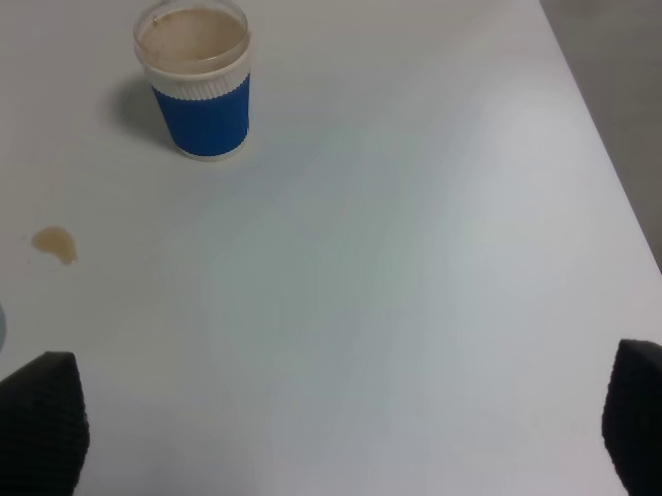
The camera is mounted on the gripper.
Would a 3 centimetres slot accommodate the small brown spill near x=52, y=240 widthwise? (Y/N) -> Y
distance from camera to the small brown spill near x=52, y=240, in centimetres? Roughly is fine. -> roughly 41 centimetres
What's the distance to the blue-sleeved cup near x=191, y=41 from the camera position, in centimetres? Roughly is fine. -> roughly 44 centimetres
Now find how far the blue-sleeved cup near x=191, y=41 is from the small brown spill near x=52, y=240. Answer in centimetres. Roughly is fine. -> roughly 17 centimetres
